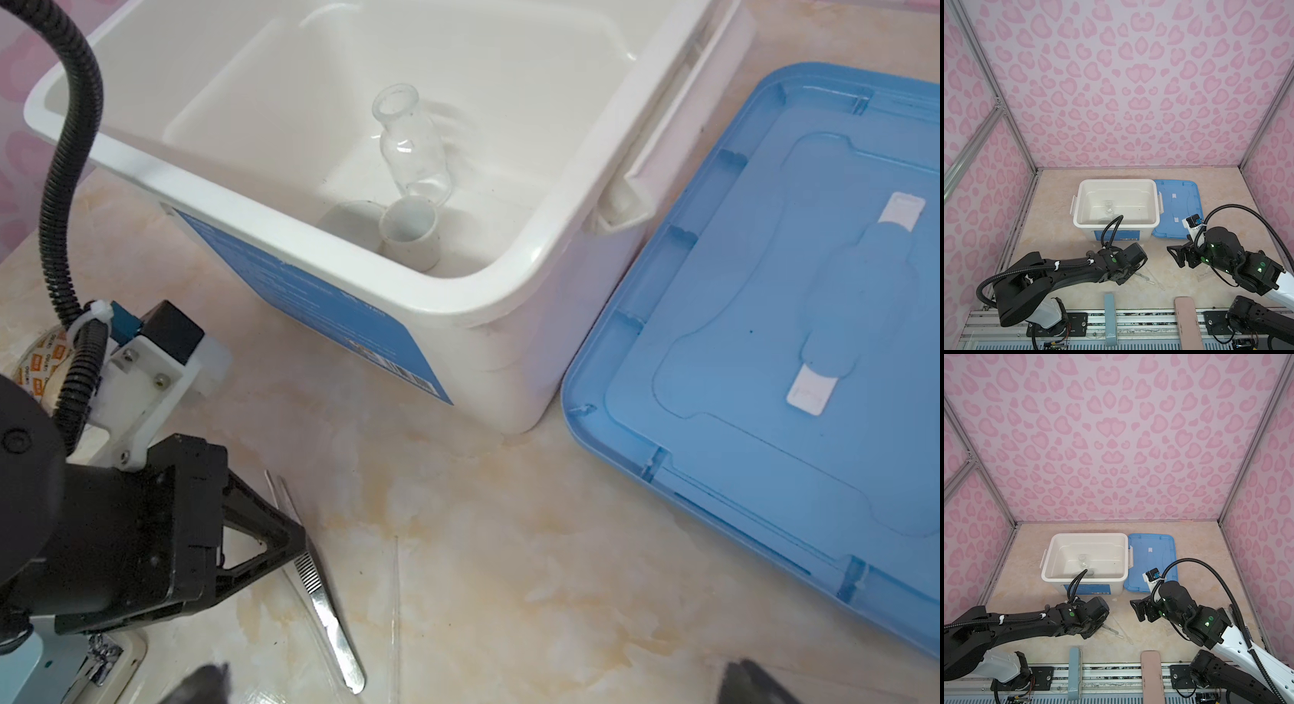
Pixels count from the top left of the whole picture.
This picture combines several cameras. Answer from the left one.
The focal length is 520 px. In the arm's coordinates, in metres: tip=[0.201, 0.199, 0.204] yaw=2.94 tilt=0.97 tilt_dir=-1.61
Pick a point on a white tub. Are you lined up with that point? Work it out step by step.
White tub: pixel (497, 367)
Spot straight below the gripper: (553, 688)
Gap right in the picture ≈ -0.008 m
Gap up in the picture ≈ 0.125 m
Picture right, in the arm's axes = (cos(yaw), sin(yaw)) = (cos(2.94), sin(2.94)) = (-0.980, 0.200)
Picture up, in the arm's axes = (-sin(yaw), cos(yaw)) = (-0.200, -0.980)
Move = gap right × picture right + gap up × picture up = -0.008 × (-0.980, 0.200) + 0.125 × (-0.200, -0.980) = (-0.017, -0.124) m
New position = tip + move = (0.201, 0.199) + (-0.017, -0.124) = (0.184, 0.075) m
Length of the move = √((-0.017)² + (-0.124)²) = 0.125 m
Lined up (within 0.02 m)? 0.125 ≥ 0.02, so no
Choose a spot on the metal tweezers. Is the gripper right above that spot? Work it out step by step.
Metal tweezers: pixel (326, 615)
Spot straight below the gripper: (553, 688)
Gap right in the picture ≈ -0.130 m
Gap up in the picture ≈ 0.036 m
Picture right, in the arm's axes = (cos(yaw), sin(yaw)) = (cos(2.94), sin(2.94)) = (-0.980, 0.200)
Picture up, in the arm's axes = (-sin(yaw), cos(yaw)) = (-0.200, -0.980)
Move = gap right × picture right + gap up × picture up = -0.130 × (-0.980, 0.200) + 0.036 × (-0.200, -0.980) = (0.120, -0.061) m
New position = tip + move = (0.201, 0.199) + (0.120, -0.061) = (0.321, 0.138) m
Length of the move = √(0.120² + (-0.061)²) = 0.135 m
Lined up (within 0.02 m)? 0.135 ≥ 0.02, so no
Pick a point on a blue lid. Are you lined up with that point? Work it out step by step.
Blue lid: pixel (895, 352)
Spot straight below the gripper: (553, 688)
Gap right in the picture ≈ 0.208 m
Gap up in the picture ≈ 0.157 m
Picture right, in the arm's axes = (cos(yaw), sin(yaw)) = (cos(2.94), sin(2.94)) = (-0.980, 0.200)
Picture up, in the arm's axes = (-sin(yaw), cos(yaw)) = (-0.200, -0.980)
Move = gap right × picture right + gap up × picture up = 0.208 × (-0.980, 0.200) + 0.157 × (-0.200, -0.980) = (-0.235, -0.112) m
New position = tip + move = (0.201, 0.199) + (-0.235, -0.112) = (-0.034, 0.087) m
Length of the move = √((-0.235)² + (-0.112)²) = 0.260 m
Lined up (within 0.02 m)? 0.260 ≥ 0.02, so no
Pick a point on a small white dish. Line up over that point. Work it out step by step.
Small white dish: pixel (411, 233)
Spot straight below the gripper: (553, 688)
Gap right in the picture ≈ -0.080 m
Gap up in the picture ≈ 0.283 m
Picture right, in the arm's axes = (cos(yaw), sin(yaw)) = (cos(2.94), sin(2.94)) = (-0.980, 0.200)
Picture up, in the arm's axes = (-sin(yaw), cos(yaw)) = (-0.200, -0.980)
Move = gap right × picture right + gap up × picture up = -0.080 × (-0.980, 0.200) + 0.283 × (-0.200, -0.980) = (0.022, -0.293) m
New position = tip + move = (0.201, 0.199) + (0.022, -0.293) = (0.223, -0.094) m
Length of the move = √(0.022² + (-0.293)²) = 0.294 m
Lined up already (within 0.02 m)? 0.294 ≥ 0.02, so no
